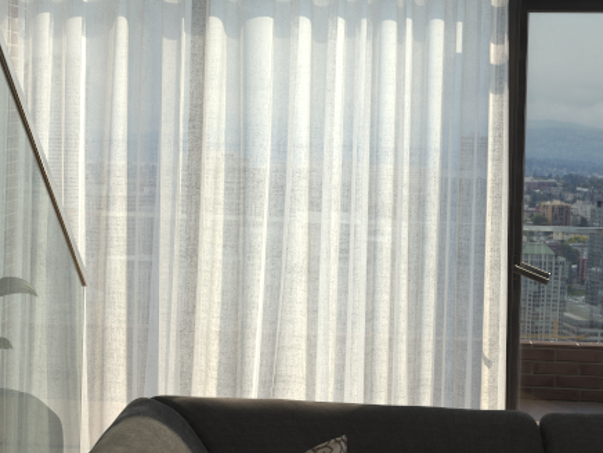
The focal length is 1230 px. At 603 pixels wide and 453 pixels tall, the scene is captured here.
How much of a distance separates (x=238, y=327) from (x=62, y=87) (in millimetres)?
1098

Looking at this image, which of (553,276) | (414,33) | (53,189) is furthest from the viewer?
(553,276)

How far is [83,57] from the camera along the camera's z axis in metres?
4.49

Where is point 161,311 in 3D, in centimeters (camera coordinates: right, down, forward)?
(-52, 31, 455)

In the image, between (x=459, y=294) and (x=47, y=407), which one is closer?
(x=47, y=407)

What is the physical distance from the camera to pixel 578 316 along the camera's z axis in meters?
4.96

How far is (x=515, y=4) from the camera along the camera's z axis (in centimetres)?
464

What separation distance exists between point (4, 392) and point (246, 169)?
7.45 ft

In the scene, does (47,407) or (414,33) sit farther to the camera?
(414,33)

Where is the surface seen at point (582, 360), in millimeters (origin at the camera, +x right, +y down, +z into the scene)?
(1115, 527, 4966)

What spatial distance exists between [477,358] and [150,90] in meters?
1.58

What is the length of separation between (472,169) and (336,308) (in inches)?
28.0

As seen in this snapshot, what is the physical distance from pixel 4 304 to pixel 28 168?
11.7 inches

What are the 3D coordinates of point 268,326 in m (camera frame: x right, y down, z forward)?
(-0.12, 0.36, 4.55)

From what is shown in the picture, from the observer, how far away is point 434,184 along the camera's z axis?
464 centimetres

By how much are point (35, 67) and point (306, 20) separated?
1.05 metres

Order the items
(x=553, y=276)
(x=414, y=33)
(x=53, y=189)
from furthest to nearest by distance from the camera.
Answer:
(x=553, y=276)
(x=414, y=33)
(x=53, y=189)

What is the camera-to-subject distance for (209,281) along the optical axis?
4.63m

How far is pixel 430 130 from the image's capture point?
182 inches

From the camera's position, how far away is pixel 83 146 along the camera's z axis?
4.52 m

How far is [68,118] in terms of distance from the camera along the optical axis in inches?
182

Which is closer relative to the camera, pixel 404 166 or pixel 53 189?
pixel 53 189

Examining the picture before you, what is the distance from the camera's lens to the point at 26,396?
2.60 meters
